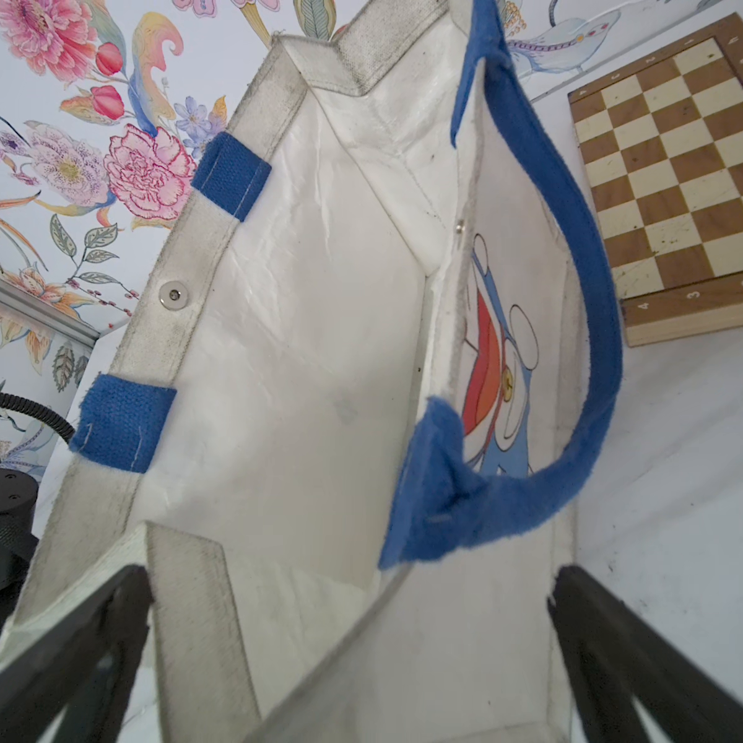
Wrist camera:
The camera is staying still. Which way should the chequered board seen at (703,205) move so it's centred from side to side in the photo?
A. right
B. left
B
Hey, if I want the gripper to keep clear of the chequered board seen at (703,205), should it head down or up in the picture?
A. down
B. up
A
